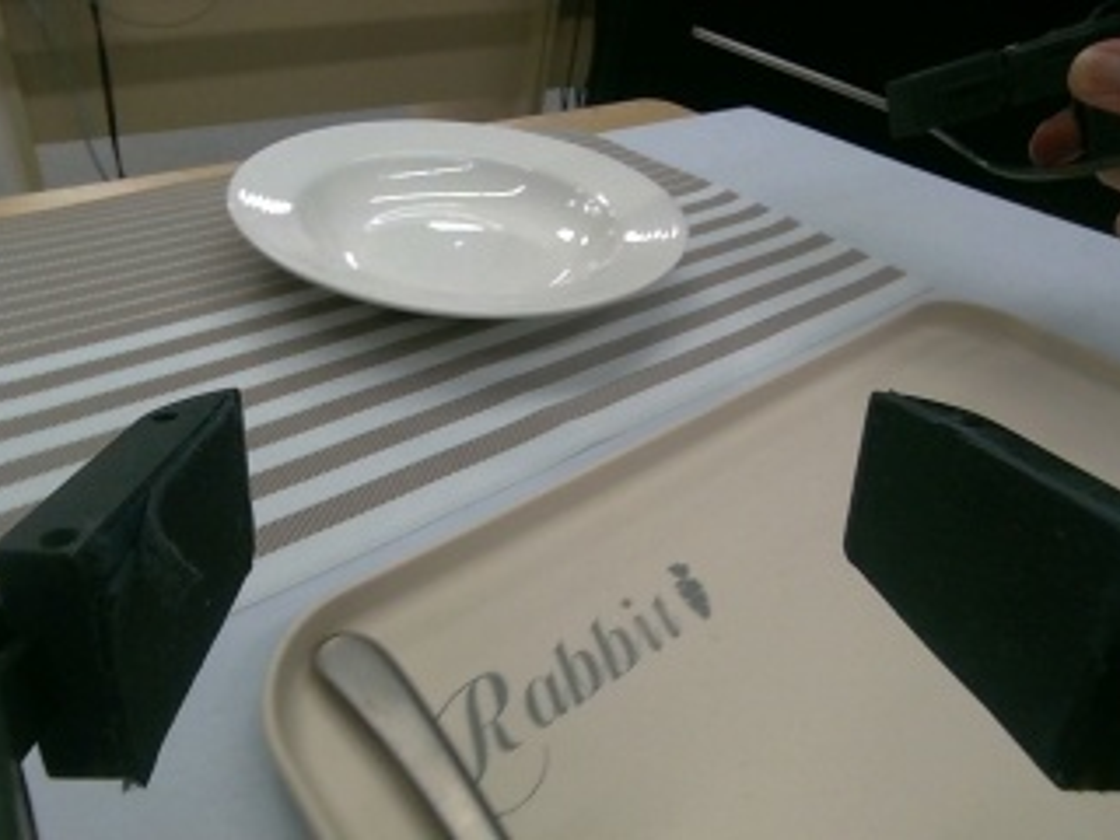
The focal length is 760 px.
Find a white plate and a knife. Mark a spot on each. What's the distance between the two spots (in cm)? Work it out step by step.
White plate: at (470, 218), depth: about 40.9 cm
Knife: at (362, 673), depth: about 18.8 cm
Difference across the image: about 17.3 cm
Depth difference = 40.9 - 18.8 = 22.1 cm
Total distance = sqrt(difference across the image^2 + depth difference^2) = sqrt(17.3^2 + 22.1^2) = 28.1 cm
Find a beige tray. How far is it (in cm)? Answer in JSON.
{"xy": [785, 726], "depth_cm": 19.5}
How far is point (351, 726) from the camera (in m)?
0.181
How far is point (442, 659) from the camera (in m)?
0.200
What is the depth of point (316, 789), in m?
0.168
